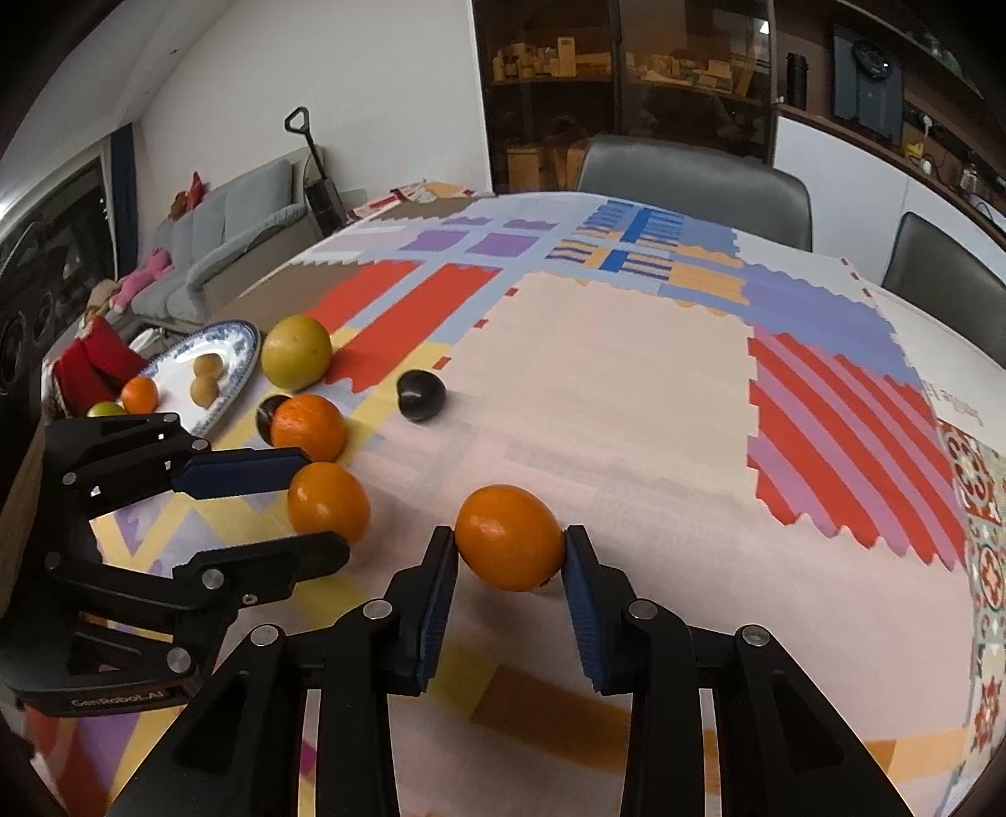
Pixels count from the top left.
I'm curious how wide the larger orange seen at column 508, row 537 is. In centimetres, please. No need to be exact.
~3 cm.
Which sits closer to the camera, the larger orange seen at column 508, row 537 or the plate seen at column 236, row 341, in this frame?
The larger orange.
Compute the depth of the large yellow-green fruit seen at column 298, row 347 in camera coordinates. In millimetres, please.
~207 mm.
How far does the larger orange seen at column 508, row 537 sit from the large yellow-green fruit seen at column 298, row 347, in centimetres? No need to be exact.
~18 cm.
